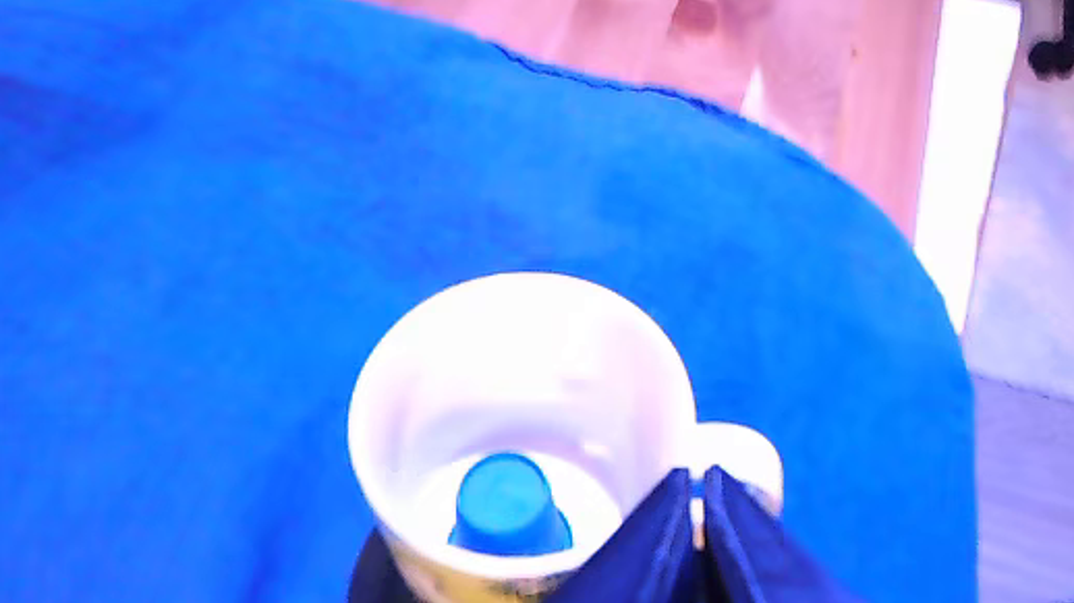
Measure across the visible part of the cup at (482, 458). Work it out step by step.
Real span ≈ 8.0 cm
Endpoints: (372, 507), (684, 369)
Span in pixels = √((684 - 372)² + (507 - 369)²) = 341 px
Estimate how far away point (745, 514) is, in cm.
11.0
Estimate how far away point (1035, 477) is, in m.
1.17
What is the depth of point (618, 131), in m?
0.36
